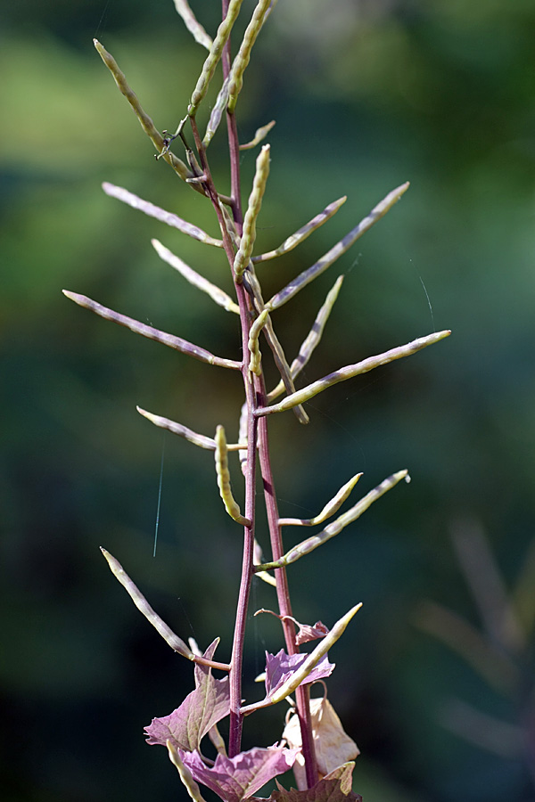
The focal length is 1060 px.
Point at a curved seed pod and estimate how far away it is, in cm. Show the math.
Location: (351, 372)
Opposite edges: (255, 413), (448, 330)
Apparent size = sqrt((448 - 255)^2 + (413 - 330)^2) = 210 px
True size: about 5.2 cm
Distance = focal length * true size / apparent size = 1060 * 5.2 / 210 = 26.2 cm
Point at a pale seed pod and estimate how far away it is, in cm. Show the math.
Location: (251, 213)
Opposite edges: (237, 279), (267, 145)
Apparent size = sqrt((267 - 237)^2 + (279 - 145)^2) = 137 px
True size: about 3.3 cm
Distance = focal length * true size / apparent size = 1060 * 3.3 / 137 = 25.5 cm
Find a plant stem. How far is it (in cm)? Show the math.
Location: (283, 589)
Opposite edges: (255, 382), (312, 785)
Apparent size = sqrt((312 - 255)^2 + (785 - 382)^2) = 407 px
True size: about 10.9 cm
Distance = focal length * true size / apparent size = 1060 * 10.9 / 407 = 28.4 cm
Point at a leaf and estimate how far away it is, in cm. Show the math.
Location: (193, 711)
Opposite edges: (165, 745), (218, 638)
Apparent size = sqrt((218 - 165)^2 + (745 - 638)^2) = 119 px
True size: about 3.0 cm
Distance = focal length * true size / apparent size = 1060 * 3.0 / 119 = 26.7 cm
